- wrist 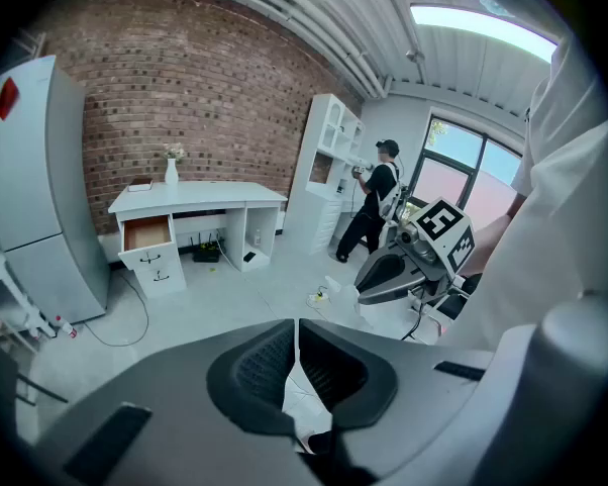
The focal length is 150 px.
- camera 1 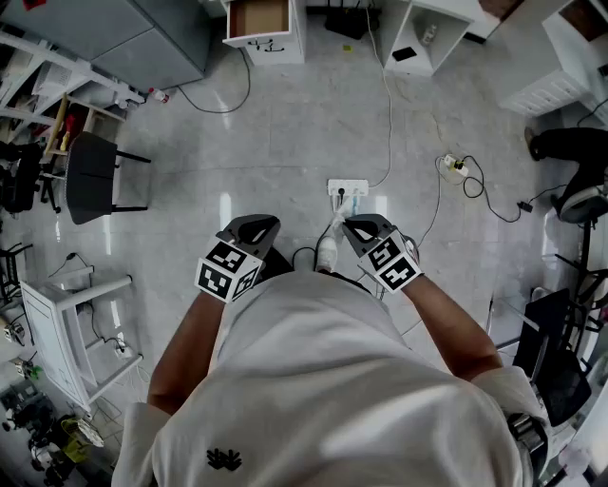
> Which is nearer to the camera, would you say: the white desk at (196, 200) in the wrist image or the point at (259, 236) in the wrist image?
white desk at (196, 200) in the wrist image
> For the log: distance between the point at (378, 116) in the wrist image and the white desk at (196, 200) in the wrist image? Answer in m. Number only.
3.45
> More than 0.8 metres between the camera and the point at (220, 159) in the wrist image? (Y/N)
Y
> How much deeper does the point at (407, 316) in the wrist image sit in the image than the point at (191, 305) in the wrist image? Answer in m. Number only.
0.54
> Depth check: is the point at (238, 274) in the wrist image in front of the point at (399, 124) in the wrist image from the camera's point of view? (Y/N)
Y
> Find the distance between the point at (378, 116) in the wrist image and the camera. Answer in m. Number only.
2.36
